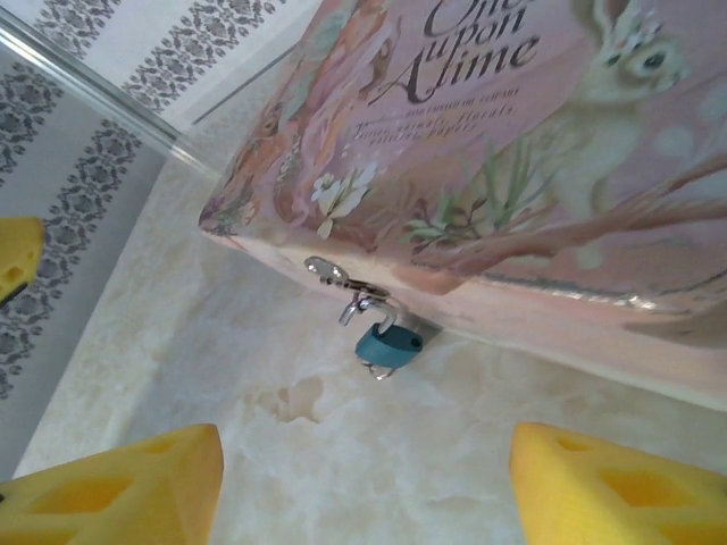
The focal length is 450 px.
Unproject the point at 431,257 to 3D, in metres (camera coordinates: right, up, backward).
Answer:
(0.018, 0.005, -0.118)

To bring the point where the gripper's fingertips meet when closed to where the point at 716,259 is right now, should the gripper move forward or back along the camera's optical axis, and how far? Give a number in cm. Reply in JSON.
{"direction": "back", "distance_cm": 2.0}

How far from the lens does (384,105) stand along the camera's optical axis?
6.74 inches

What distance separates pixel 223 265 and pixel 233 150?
0.634ft

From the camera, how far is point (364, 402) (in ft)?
0.741

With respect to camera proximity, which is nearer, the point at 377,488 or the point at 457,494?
the point at 457,494

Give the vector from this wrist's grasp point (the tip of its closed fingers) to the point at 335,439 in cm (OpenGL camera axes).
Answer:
(-1.5, -4.8, -13.4)

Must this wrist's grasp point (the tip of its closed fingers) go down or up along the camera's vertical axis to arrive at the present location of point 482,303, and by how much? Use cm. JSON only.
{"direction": "up", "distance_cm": 2.8}

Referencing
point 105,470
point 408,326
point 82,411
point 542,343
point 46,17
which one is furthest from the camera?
point 46,17

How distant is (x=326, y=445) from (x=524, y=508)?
15.6cm

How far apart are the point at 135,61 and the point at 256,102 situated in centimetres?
27.9

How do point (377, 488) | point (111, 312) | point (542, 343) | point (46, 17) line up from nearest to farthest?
1. point (542, 343)
2. point (377, 488)
3. point (111, 312)
4. point (46, 17)

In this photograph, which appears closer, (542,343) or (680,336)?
(680,336)

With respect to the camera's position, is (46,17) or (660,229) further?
(46,17)

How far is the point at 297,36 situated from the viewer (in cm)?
58.9

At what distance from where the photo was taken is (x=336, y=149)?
18.1 cm

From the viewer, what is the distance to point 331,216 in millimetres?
161

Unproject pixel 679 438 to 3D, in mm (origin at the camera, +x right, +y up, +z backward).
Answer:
(97, -49, -135)

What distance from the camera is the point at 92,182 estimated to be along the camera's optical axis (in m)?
0.737

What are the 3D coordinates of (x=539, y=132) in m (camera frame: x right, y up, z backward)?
(0.044, 0.037, -0.112)

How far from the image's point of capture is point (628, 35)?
0.351 feet

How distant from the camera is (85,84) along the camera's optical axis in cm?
72.6

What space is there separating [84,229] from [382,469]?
0.712 m

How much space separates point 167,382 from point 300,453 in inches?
7.77

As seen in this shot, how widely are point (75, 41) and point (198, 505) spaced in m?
0.833

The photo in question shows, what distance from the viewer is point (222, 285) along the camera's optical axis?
0.396m

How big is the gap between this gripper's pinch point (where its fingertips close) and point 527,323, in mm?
58
